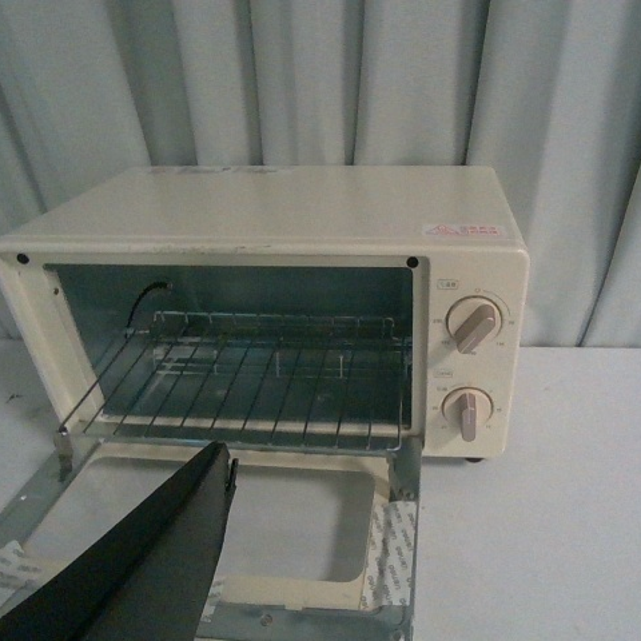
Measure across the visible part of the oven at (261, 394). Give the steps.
Physical size ≈ 35.5 cm
Edges: (39, 374), (507, 417)
Size in the image = √((507 − 39)² + (417 − 374)²) = 470 px
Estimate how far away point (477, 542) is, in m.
0.386
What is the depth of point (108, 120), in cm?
48.2
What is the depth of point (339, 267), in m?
0.355
